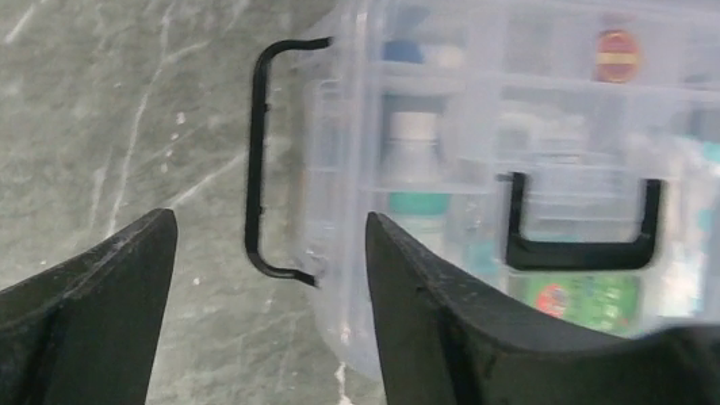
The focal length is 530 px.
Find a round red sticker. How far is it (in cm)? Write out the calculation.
Position in the image: (619, 53)
Endpoints: (618, 30), (618, 81)
Size in pixels = 81 - 30 = 51 px
Physical size ≈ 2.2 cm
Distance = focal length * physical size / size in pixels = 530 * 2.2 / 51 = 22.9 cm
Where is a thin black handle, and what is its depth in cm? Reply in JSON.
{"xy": [255, 209], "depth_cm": 32.4}
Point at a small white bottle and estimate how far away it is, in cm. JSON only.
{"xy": [417, 209], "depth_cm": 20.8}
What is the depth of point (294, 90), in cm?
32.5
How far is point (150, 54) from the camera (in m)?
0.30
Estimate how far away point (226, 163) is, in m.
0.32
